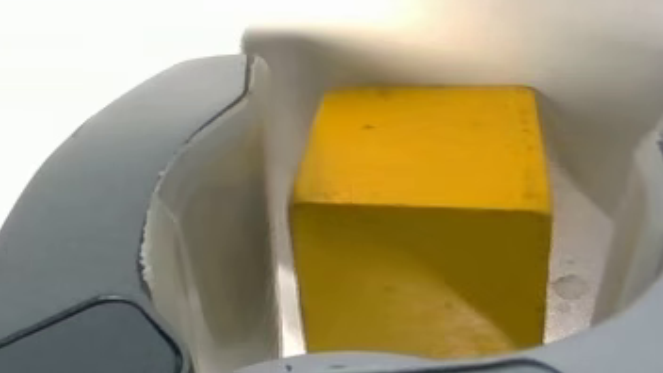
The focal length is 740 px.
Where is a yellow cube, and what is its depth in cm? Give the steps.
Pixel: (422, 215)
Endpoints: (291, 222), (550, 222)
Apparent size = 550 - 291 = 259 px
Physical size ≈ 3.8 cm
Distance = focal length * physical size / apparent size = 740 * 3.8 / 259 = 10.9 cm
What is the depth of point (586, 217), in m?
0.149
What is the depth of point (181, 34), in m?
0.150
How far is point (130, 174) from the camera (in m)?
0.090
